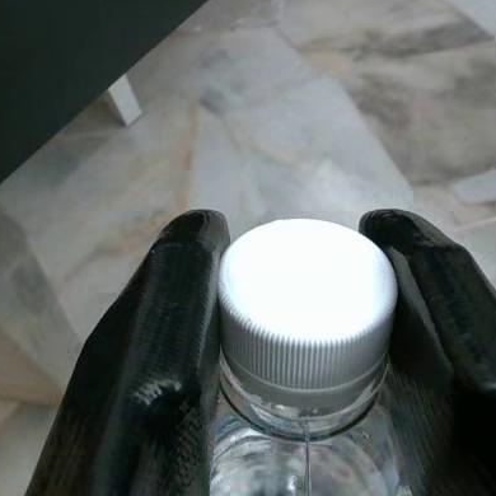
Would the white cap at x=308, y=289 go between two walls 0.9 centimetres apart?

no

